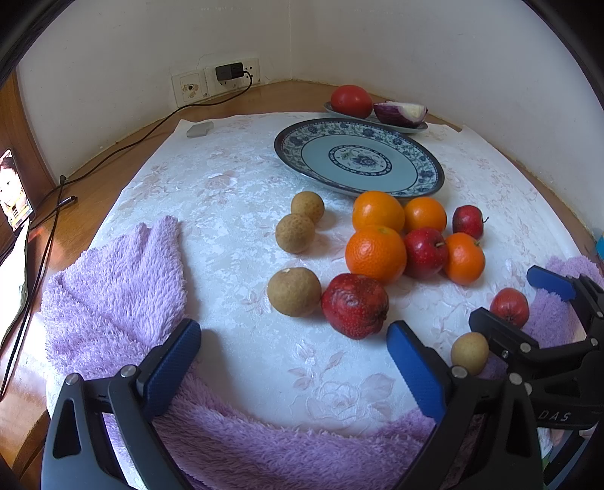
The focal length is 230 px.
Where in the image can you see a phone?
[13, 189]

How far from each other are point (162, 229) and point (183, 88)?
0.471 metres

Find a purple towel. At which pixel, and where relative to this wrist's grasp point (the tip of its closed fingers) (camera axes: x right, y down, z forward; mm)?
[113, 287], offset (-117, -15, -11)

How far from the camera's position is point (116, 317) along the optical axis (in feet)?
0.345

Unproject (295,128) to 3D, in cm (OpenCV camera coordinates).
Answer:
(0.4, -14.8, 23.7)

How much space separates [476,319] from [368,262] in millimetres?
83

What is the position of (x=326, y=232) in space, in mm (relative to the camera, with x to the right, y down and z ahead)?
(24, -17, 158)

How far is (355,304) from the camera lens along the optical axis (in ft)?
0.315

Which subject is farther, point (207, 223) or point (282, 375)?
point (207, 223)

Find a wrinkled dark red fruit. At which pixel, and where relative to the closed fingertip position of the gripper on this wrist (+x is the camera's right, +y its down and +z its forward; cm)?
(355, 305), offset (2.8, -1.4, -3.5)

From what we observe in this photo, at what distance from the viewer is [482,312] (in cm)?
10.0

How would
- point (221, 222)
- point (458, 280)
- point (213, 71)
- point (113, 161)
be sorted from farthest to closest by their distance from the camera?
1. point (213, 71)
2. point (113, 161)
3. point (221, 222)
4. point (458, 280)

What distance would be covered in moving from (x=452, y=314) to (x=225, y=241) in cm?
15.7

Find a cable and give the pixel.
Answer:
(153, 129)

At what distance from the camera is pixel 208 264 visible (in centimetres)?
14.2

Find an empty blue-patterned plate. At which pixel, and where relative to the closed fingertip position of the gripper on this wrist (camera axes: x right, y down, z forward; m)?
(359, 162), offset (0.068, -0.130, 0.081)

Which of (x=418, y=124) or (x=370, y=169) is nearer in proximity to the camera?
(x=370, y=169)

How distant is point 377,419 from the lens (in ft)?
0.277

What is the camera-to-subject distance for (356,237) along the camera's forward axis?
118 mm

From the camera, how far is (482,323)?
9.9cm

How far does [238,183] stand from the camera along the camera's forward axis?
196mm

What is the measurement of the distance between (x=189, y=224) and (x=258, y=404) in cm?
13.4
